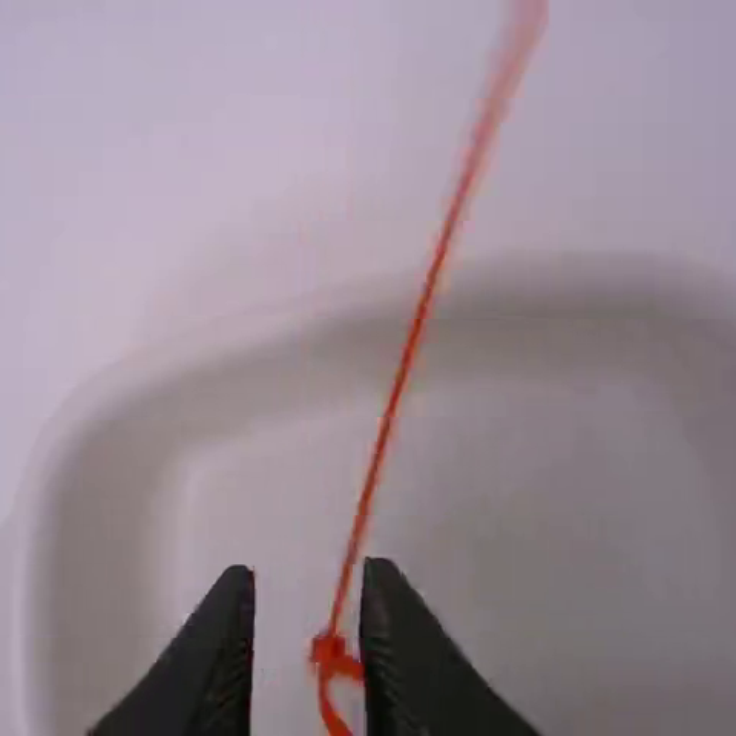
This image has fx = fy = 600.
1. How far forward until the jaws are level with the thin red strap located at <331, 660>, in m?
0.046 m.
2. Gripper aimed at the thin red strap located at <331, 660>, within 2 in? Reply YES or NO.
NO.
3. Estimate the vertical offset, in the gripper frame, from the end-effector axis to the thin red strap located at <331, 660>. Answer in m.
Down 0.073 m.
